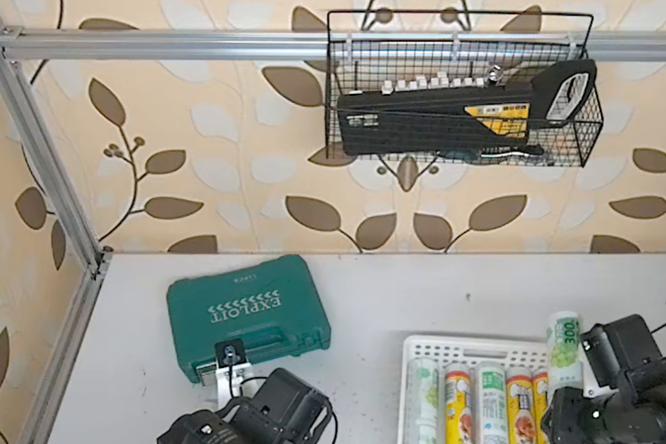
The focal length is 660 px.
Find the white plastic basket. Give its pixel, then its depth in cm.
(485, 346), 100.2 cm
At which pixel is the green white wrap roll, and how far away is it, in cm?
(495, 403), 97.5 cm
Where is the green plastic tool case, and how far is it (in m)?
(272, 308), 1.082 m
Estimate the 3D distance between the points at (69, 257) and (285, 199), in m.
0.418
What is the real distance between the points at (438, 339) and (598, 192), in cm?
41.0
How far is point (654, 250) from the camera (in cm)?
125.1
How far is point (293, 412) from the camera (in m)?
0.610
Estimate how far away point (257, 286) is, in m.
1.119
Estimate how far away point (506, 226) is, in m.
1.212
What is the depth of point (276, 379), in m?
0.615
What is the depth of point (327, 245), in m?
1.253
